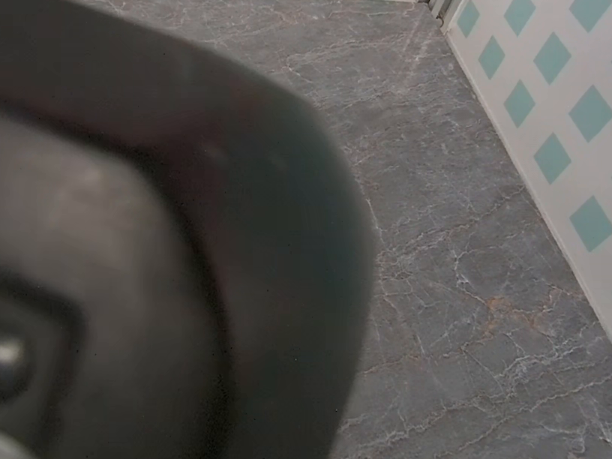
> what is distance of the surface at 605,409 to the camera
Use a full sentence.
The distance from the camera to the surface at 605,409 comes out to 0.327 m.
> the depth at the surface at 565,210? Use a full sentence.
The camera is separated from the surface at 565,210 by 0.447 m.
> What's farther from the viewpoint: the surface at 592,229 or the surface at 443,40? Use a full sentence.
Measured from the camera, the farther of the surface at 592,229 and the surface at 443,40 is the surface at 443,40.
> Measure the straight-line distance from the surface at 565,210 to the surface at 453,91. Use a full sentence.
The 3D distance between the surface at 565,210 and the surface at 453,91 comes to 0.128 m.
> the depth at the surface at 453,91? Use a full sentence.
The camera sees the surface at 453,91 at a depth of 0.454 m.
